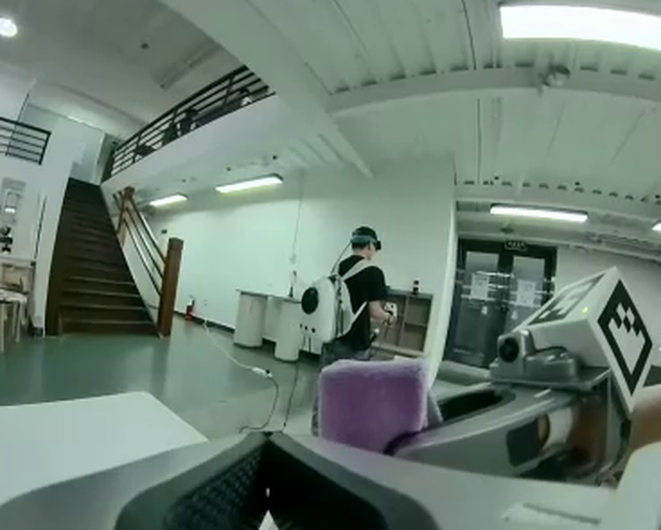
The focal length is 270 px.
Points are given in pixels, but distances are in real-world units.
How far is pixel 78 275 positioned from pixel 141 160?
2329 mm

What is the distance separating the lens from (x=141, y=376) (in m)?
1.56

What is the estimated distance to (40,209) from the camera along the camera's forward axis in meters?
1.97

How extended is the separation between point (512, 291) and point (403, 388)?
5.53 m

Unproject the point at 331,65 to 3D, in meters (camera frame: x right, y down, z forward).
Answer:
(0.074, -1.551, 1.936)

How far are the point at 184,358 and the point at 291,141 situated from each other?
2479 millimetres

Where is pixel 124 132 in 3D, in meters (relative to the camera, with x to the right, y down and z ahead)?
(-5.044, -3.668, 5.446)

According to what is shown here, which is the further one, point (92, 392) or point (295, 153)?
point (295, 153)

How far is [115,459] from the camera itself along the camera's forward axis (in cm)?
36.9

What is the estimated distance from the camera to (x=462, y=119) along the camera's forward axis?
2348 mm

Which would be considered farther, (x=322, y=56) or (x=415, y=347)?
(x=415, y=347)

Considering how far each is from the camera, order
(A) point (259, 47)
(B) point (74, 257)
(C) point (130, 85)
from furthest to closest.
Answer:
(C) point (130, 85) > (B) point (74, 257) > (A) point (259, 47)

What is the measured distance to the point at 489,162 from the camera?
9.607 feet

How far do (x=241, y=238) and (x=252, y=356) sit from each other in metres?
1.95

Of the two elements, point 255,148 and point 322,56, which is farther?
point 255,148

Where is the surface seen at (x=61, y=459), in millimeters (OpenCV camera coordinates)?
(-521, 390, 289)

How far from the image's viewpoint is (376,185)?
3289 mm

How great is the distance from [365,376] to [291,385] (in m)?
2.38

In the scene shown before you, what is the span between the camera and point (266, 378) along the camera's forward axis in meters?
2.22

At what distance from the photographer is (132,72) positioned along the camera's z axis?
4866 mm

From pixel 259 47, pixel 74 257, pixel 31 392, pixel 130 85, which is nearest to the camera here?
pixel 31 392

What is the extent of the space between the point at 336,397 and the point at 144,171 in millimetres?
4929

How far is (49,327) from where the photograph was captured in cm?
162.9
